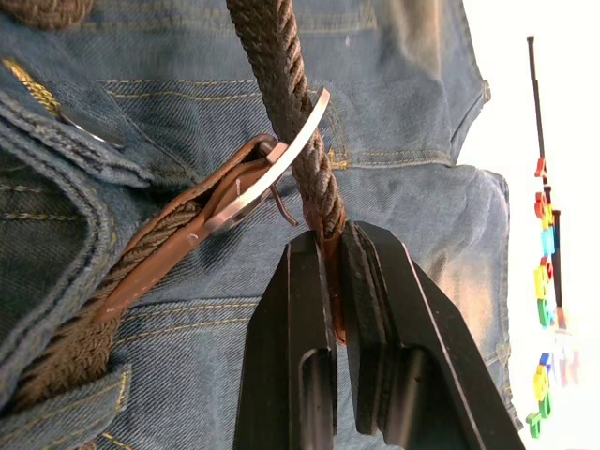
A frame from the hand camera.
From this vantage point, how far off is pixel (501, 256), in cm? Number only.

42.1

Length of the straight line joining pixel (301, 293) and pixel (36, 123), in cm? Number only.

7.5

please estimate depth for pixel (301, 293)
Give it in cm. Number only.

6.8

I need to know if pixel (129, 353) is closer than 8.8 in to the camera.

Yes

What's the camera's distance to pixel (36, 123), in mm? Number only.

87

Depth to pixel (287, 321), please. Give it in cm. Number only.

6.3

